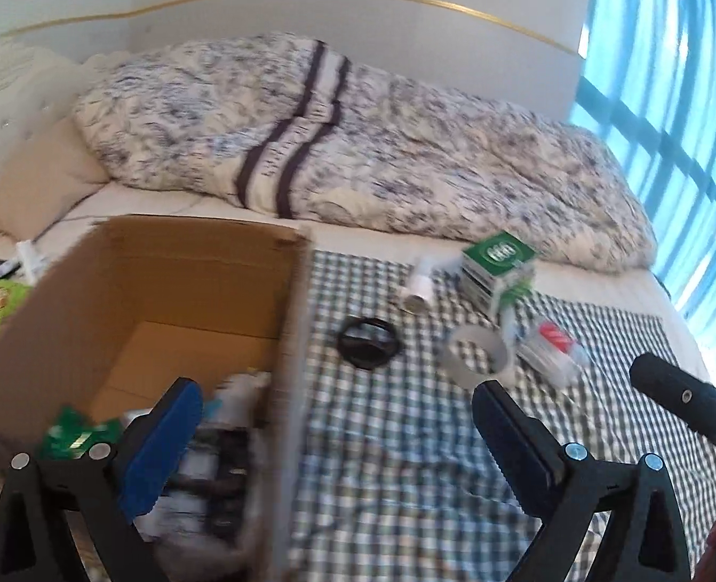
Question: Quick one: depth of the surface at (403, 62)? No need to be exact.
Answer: 1020 mm

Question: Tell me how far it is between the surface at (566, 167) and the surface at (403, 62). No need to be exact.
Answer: 735 mm

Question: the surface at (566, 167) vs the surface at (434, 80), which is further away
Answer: The surface at (434, 80)

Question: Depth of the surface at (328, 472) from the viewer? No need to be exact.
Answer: 259 mm

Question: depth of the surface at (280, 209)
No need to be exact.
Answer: 592 mm

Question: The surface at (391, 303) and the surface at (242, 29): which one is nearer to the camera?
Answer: The surface at (391, 303)

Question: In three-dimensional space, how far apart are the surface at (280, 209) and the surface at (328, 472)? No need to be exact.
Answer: 473 mm

